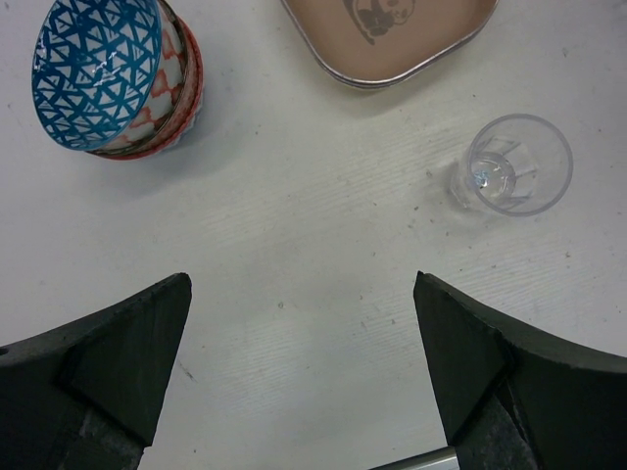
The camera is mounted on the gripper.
Q1. From this vantage point, how far off is pixel 518,452? Answer in mm. Just the number.
A1. 70

Q2. Please report the distance between the lens and pixel 509,73. Answer in mm. Just the number.
A2. 305

Q3. Tell me how far into the scene pixel 405,348 sits, measured from the camera. Answer in mm. Just the number.
A3. 305

Q4. dist pixel 509,73 to pixel 405,348? Answer in mm. Just the number.
A4. 237

Q5. Guess how far pixel 536,218 is from the lens. Answer in mm. Just the number.
A5. 301

